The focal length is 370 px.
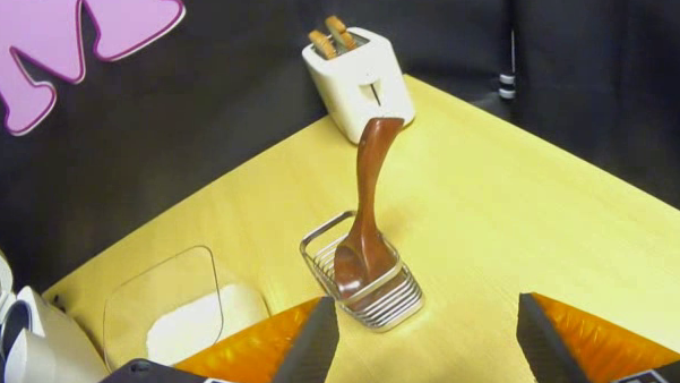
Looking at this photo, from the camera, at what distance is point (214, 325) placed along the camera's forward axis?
411 mm

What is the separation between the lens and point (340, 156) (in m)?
0.609

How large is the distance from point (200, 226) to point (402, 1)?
602mm

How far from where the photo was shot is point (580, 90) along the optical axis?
0.560 meters

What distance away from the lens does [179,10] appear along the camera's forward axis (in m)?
0.439

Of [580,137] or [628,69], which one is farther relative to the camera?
[580,137]

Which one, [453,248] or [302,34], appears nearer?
[453,248]

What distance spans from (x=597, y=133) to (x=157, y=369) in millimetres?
779

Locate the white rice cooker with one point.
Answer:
(43, 360)

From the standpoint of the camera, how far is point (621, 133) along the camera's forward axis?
21.17 inches

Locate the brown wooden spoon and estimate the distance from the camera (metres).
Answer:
[366, 202], 0.291 metres

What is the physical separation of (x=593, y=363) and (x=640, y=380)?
0.067ft

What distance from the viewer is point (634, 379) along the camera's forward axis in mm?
59

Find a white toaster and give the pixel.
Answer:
(360,83)

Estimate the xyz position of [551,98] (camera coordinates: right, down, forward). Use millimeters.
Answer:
(427, -211, 628)

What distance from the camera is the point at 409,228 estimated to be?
1.413 feet

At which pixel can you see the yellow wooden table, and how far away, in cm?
[547, 207], 36.4 cm

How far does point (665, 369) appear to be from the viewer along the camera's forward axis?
56 mm

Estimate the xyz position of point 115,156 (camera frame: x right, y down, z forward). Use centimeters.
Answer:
(-41.0, -5.4, 56.5)

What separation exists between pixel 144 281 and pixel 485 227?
56.0 cm

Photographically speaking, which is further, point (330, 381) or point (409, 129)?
point (409, 129)

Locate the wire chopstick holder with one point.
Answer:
[378, 298]
